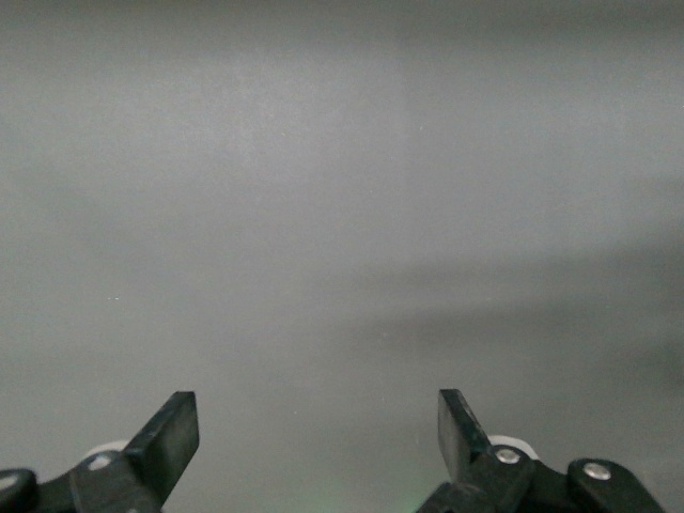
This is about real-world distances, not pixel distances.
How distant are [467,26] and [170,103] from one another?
1.297ft

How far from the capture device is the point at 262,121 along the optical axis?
1.786 feet

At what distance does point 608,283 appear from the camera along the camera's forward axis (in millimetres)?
591

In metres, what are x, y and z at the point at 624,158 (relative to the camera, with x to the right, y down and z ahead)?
(0.378, -0.139, 0.555)

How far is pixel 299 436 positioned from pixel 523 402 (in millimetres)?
347

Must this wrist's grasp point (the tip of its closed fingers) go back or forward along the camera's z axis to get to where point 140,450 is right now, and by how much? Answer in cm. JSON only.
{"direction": "back", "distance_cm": 4.9}

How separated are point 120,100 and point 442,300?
514 mm

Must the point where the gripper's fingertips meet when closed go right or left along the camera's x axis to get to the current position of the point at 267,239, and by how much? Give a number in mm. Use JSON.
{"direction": "left", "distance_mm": 97}

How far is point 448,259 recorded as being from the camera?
0.583m

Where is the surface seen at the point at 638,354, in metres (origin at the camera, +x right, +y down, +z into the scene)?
(0.438, 0.139, 0.613)

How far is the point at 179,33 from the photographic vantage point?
1.715 feet

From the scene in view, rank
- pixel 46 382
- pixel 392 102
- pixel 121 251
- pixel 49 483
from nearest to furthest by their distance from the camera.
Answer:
pixel 49 483 < pixel 392 102 < pixel 121 251 < pixel 46 382

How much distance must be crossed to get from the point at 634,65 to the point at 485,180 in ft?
0.769

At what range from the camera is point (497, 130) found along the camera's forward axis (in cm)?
54.8

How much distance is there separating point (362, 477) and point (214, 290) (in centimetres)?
37.6

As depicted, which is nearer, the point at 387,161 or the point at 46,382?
the point at 387,161

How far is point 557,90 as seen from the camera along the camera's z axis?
1.764 ft

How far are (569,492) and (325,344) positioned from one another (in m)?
0.522

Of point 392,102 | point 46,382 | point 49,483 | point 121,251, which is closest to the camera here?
point 49,483

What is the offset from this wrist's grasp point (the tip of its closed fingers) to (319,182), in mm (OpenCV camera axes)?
(-25, -169, 396)

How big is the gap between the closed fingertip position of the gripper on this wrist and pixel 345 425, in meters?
0.509

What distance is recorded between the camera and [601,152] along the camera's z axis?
55.4cm

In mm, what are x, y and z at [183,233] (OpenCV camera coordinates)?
(-225, -38, 574)

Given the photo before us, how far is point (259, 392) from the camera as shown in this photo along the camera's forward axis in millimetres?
625

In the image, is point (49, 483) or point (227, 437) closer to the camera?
point (49, 483)

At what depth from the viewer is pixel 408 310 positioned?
0.598 metres

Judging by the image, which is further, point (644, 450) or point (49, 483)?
point (644, 450)
